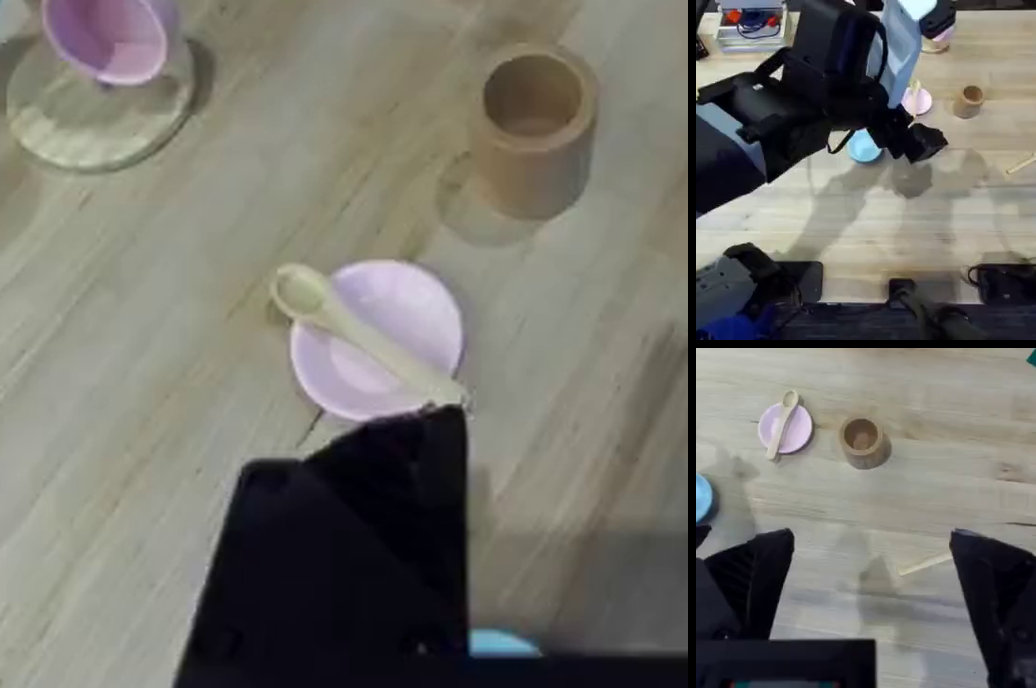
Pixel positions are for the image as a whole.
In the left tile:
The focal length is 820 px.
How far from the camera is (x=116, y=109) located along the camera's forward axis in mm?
456

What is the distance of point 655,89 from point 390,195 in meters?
0.148

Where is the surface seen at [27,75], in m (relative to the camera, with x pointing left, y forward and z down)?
(0.166, 0.477, -0.144)

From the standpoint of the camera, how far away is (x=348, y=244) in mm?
411

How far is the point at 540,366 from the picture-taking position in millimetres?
369

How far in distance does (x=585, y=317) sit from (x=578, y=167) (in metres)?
0.069

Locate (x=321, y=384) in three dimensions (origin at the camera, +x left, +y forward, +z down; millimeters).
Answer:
(9, 377, 19)

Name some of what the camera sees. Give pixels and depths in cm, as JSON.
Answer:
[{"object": "pink mug", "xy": [107, 16], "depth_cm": 40.6}, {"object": "pink plate", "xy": [405, 310], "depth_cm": 38.6}, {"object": "round wooden coaster", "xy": [93, 118], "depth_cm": 45.7}, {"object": "spoon-like utensil", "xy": [364, 339], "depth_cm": 37.4}]

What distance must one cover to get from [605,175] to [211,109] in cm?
21.1

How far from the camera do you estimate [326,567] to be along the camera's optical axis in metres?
0.098

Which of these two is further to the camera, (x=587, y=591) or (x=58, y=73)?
(x=58, y=73)

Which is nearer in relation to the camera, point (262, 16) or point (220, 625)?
point (220, 625)

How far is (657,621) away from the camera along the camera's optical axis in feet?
1.049

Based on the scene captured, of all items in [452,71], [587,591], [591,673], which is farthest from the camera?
[452,71]

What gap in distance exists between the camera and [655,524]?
1.094ft

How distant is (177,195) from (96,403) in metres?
0.113

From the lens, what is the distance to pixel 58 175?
0.459 metres

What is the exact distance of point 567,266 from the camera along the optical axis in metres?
0.384
